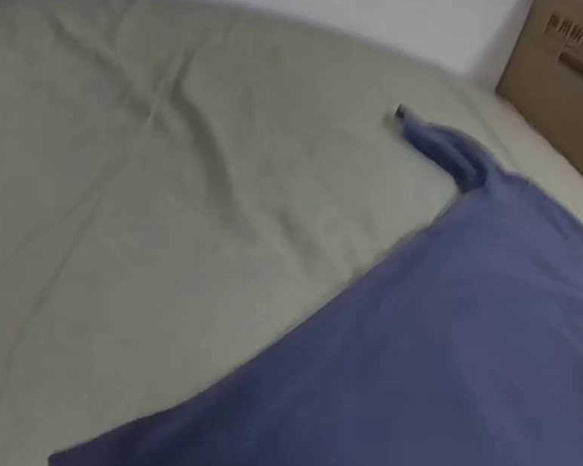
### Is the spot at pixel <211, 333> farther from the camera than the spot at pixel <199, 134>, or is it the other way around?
The spot at pixel <199, 134>.

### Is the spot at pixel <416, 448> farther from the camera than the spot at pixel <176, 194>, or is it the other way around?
The spot at pixel <176, 194>.

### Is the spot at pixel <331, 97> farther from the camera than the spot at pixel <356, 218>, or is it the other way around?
The spot at pixel <331, 97>.

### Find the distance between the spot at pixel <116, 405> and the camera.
15.1 cm.

